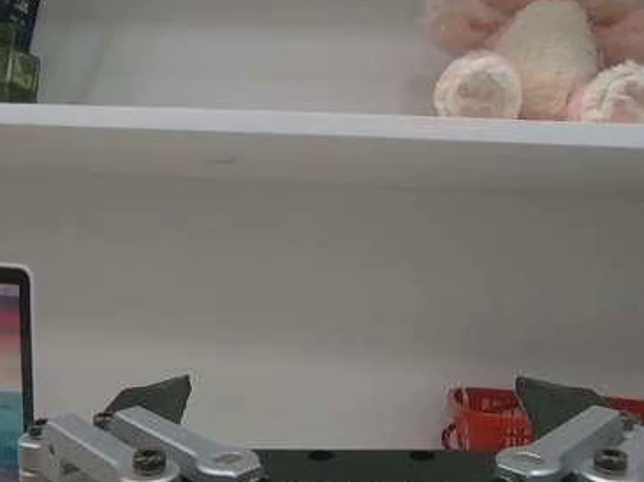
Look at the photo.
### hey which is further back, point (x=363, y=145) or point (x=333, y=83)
point (x=333, y=83)

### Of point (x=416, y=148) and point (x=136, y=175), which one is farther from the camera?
point (x=136, y=175)

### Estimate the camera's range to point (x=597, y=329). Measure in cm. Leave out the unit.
73

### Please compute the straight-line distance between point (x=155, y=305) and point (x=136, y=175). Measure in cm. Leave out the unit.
15

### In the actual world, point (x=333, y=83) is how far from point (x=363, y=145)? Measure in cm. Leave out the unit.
25

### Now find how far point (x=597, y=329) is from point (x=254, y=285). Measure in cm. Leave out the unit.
37

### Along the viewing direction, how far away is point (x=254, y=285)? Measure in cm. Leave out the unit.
77

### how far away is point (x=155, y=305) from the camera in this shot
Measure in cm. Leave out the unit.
78

